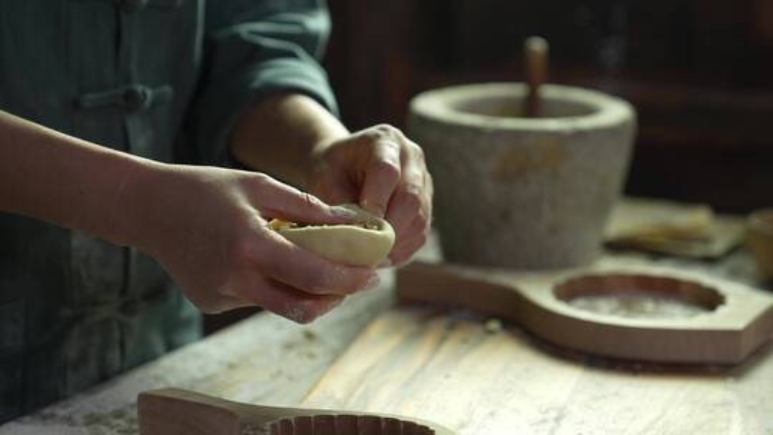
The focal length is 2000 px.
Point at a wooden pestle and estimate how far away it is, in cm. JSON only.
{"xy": [534, 72], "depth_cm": 191.0}
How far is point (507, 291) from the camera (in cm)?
178.1
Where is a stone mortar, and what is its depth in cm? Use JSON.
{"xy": [523, 172], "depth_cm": 182.6}
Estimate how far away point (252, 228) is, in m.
1.372
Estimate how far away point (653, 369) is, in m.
1.651
